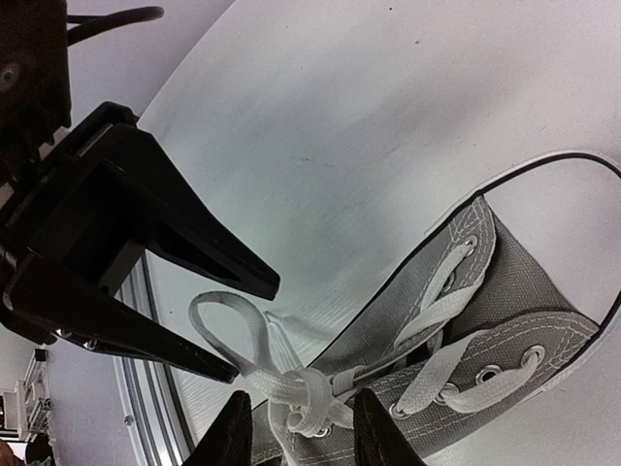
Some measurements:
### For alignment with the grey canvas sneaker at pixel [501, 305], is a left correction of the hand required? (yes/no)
no

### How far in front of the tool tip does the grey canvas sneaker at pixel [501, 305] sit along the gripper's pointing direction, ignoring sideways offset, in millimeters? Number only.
16

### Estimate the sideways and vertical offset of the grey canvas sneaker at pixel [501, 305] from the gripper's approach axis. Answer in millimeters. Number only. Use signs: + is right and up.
[65, 22]

